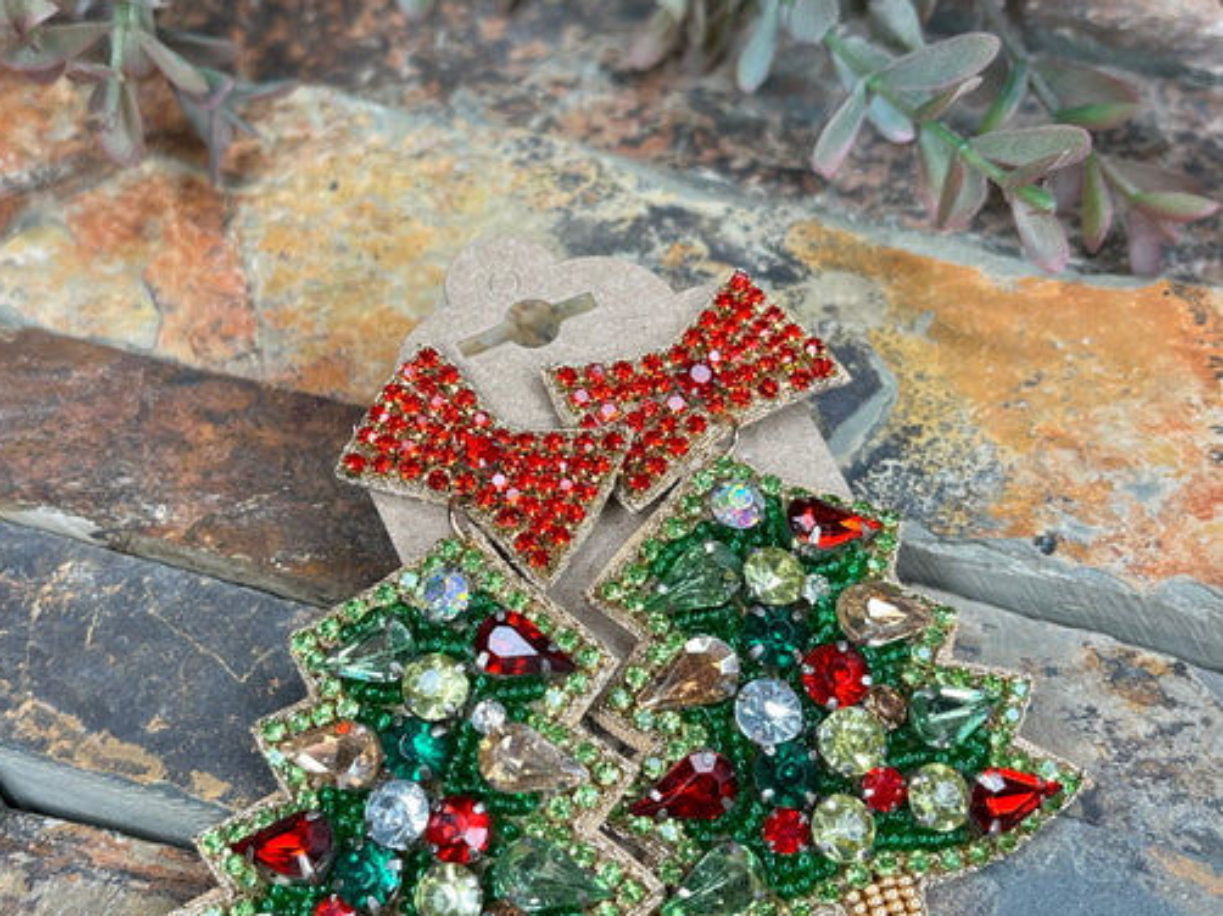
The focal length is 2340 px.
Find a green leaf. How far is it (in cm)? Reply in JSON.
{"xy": [941, 64], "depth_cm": 28.9}
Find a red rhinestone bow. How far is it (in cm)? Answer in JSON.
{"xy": [697, 386], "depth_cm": 27.9}
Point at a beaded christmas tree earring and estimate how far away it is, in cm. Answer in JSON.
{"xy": [442, 783], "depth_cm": 26.0}
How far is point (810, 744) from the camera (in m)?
0.26
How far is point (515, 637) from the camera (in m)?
0.26
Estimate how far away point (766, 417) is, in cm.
28.1
